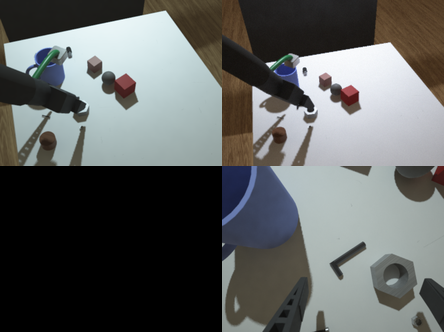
(1) Tell me which of the mug at (257, 209) and the nut at (403, 279) sits nearer to the lens. Reply in plain English.
Solution: The mug is nearer.
(2) Estimate the distance from the camera to pixel (266, 219). Give it in cm. Reply in plain English.
Solution: 10.8 centimeters, roughly.
(3) What's the straight distance from the mug at (257, 209) over to the hex key at (345, 257)? Give it in cm. Reply in plain English.
Solution: It comes to 10.0 centimeters.
(4) I wonder if the hex key at (345, 257) is further away from the camera than pixel (276, 202).
Solution: yes
(5) If you stretched a string from pixel (300, 212) straight to the nut at (403, 279), how long would it be? Give it in cm. Reply in plain English.
Solution: approx 13.5 centimeters
(6) Estimate the distance from the camera to pixel (415, 324). Give it in cm. Reply in plain English.
Solution: The depth is 15.9 centimeters.
(7) Checking: how far is pixel (256, 312) from my camera right now? Give it in cm. Reply in plain English.
Solution: 16.8 centimeters from the camera.
(8) Check: pixel (391, 250) nearer than 8.6 centimeters to camera?
Solution: no
